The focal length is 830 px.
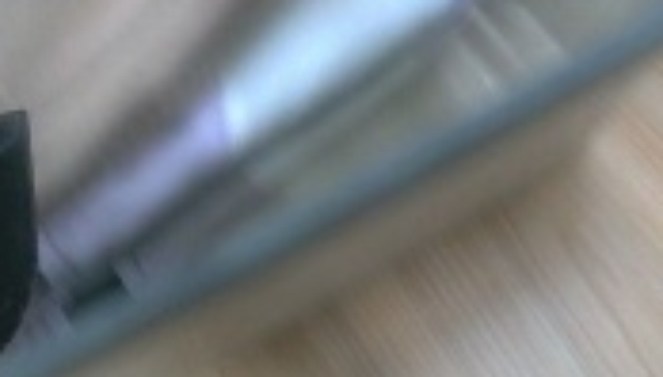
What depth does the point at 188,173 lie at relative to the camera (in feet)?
0.579

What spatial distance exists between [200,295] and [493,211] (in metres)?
0.125

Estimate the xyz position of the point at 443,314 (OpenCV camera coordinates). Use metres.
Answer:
(0.030, 0.034, 0.231)

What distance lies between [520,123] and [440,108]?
0.095m

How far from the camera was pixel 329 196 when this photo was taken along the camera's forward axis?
14.8 centimetres

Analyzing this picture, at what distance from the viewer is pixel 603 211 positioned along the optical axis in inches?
9.77

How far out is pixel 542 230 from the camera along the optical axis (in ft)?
0.801

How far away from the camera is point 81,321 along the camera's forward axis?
13.5cm

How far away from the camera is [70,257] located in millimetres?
177

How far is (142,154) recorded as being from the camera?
17.3 cm

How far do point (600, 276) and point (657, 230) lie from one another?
2.4cm

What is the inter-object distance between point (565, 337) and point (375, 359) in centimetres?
5.2

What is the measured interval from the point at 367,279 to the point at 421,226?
0.027m

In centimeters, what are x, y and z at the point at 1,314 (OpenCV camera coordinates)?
(-3.3, 1.2, 8.1)

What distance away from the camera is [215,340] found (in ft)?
0.642

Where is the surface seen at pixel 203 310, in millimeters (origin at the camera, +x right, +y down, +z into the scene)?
(-23, 21, 146)

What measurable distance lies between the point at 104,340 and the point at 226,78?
0.064 m

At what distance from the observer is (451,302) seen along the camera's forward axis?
0.233m
